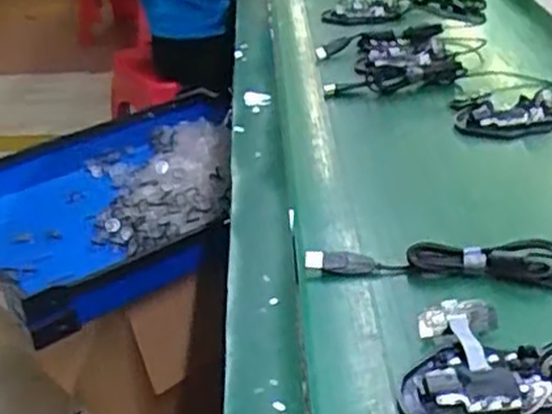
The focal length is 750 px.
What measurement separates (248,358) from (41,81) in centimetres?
230.2

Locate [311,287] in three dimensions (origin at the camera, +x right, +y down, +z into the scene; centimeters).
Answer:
(2.7, 6.1, 56.6)

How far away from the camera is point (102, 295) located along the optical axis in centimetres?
101.3

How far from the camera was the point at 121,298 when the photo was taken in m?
1.033

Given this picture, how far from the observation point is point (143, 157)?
1436 millimetres

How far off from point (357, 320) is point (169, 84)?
1196 mm

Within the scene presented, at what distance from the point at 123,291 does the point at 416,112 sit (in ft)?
1.539

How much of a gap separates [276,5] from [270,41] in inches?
6.99

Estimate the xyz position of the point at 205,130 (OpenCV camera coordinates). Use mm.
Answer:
(-138, -149, 1457)

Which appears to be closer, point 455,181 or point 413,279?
point 413,279

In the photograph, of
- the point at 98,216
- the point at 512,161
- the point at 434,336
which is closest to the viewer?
the point at 434,336

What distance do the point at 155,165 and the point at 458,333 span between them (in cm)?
94.3

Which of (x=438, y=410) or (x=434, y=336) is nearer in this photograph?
(x=438, y=410)

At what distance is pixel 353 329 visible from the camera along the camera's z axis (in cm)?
51.8

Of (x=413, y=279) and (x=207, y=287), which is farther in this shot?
(x=207, y=287)

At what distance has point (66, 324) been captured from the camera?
3.293ft

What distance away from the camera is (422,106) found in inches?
32.13

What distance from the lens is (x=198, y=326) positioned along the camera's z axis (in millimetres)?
1162

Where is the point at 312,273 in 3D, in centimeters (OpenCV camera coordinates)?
(2.8, 5.0, 56.8)

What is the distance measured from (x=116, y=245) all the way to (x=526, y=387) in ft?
2.776

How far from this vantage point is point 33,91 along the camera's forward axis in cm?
262.4

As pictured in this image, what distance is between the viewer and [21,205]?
51.22 inches

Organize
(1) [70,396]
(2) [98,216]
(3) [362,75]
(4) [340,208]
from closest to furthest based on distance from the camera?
(4) [340,208], (3) [362,75], (2) [98,216], (1) [70,396]
